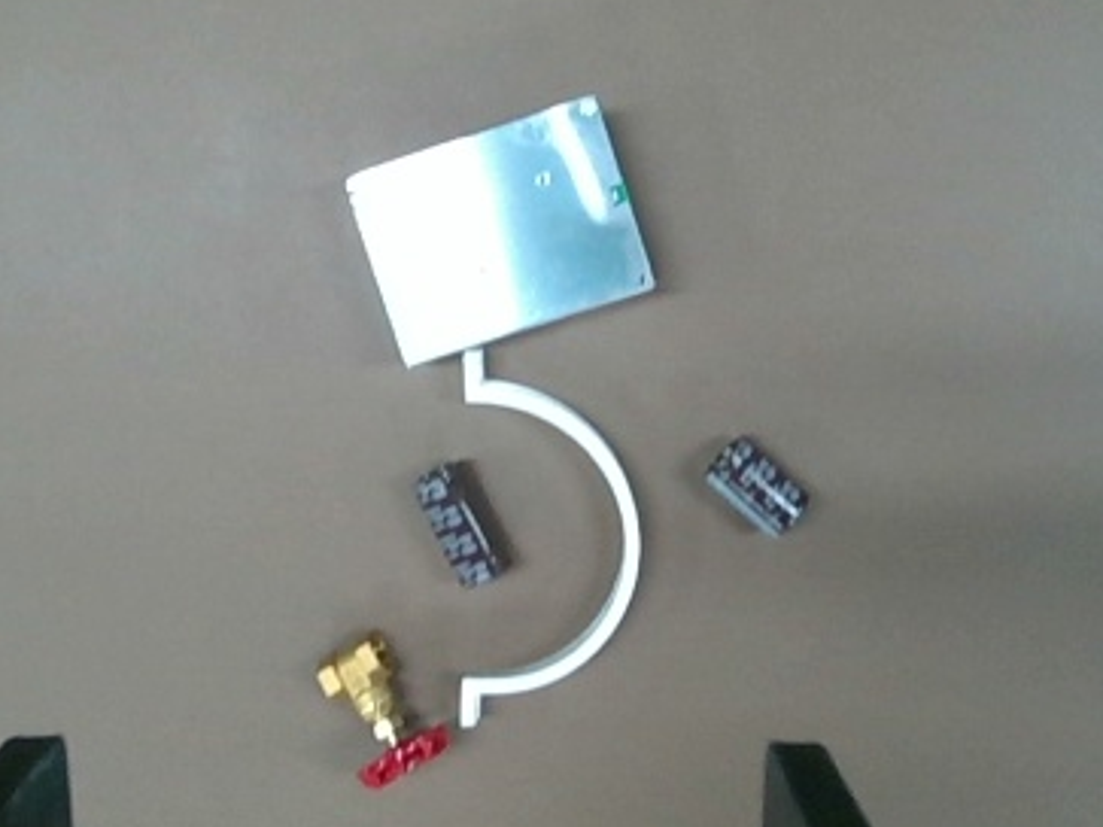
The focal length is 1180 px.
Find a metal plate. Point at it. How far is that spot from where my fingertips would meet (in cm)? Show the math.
Where the fingertips would meet: at (415, 808), depth: about 16.4 cm
Metal plate: at (496, 235), depth: about 58.2 cm
Ahead = object depth - fingertip depth = 58.2 - 16.4 = 41.8 cm
Right of the fingertips: about 1.4 cm
Down from the fingertips: about -12.5 cm
Total distance = sqrt(ahead^2 + right^2 + down^2) = sqrt(41.8^2 + 1.4^2 + (-12.5)^2) = 43.7 cm
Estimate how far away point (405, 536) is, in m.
0.637
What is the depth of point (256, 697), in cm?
65.2
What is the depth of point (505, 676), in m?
0.633
